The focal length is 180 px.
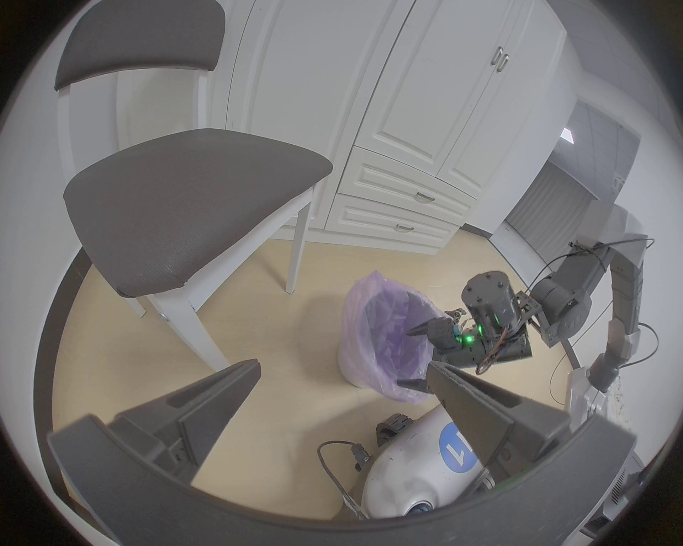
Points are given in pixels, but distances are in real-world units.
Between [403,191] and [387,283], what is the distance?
1.568 ft

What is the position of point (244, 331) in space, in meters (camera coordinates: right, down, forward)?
(-0.278, 0.166, 0.479)

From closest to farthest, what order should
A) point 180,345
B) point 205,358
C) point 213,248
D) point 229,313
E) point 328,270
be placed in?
point 213,248, point 205,358, point 180,345, point 229,313, point 328,270

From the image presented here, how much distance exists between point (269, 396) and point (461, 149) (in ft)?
3.587

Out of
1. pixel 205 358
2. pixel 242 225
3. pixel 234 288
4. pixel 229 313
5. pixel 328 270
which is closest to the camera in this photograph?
pixel 242 225

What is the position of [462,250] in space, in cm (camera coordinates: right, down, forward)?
(106.1, -20.4, 142.6)

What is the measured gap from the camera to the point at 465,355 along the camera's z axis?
222mm

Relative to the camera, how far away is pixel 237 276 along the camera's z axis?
0.594 m

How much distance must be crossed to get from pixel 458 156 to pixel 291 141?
0.675m

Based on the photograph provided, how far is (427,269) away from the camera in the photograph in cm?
100.8

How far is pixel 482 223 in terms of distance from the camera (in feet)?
6.105

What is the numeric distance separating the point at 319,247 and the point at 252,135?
54.8cm

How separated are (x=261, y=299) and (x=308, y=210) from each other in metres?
0.337

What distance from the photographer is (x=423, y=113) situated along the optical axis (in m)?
0.471

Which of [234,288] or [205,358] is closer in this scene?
[205,358]

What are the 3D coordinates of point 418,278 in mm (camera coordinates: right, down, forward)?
(403, 23, 922)

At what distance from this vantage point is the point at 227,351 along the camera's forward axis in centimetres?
42.8

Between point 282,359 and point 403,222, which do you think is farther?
point 403,222

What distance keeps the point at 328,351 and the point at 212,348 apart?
0.374m

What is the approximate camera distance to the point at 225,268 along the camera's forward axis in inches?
7.13

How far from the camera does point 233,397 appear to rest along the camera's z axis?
0.212ft

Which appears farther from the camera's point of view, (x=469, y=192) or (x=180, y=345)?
(x=469, y=192)

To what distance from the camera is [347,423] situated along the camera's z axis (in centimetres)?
39.9
